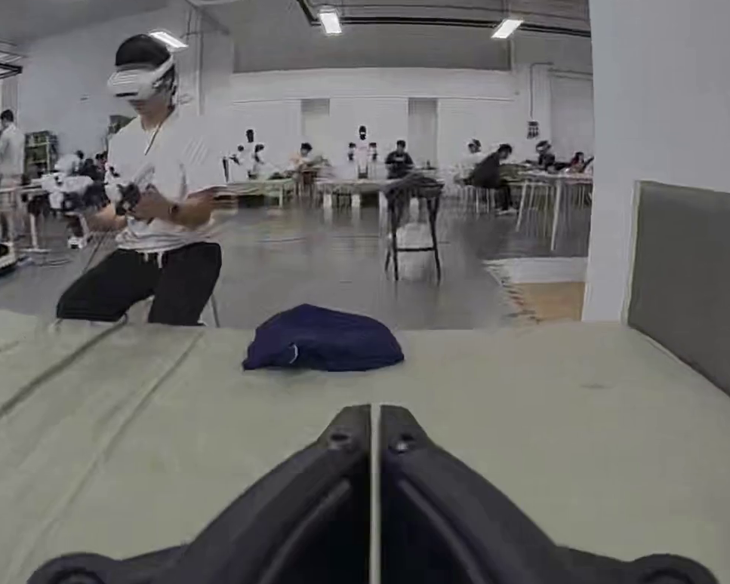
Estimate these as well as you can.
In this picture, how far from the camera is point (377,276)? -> 338 cm
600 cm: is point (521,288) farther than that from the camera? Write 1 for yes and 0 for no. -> 0
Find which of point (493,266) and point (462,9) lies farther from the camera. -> Point (462,9)
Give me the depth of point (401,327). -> 235 cm
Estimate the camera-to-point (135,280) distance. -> 128 cm
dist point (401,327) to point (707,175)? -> 174 cm
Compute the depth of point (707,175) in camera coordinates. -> 78 cm
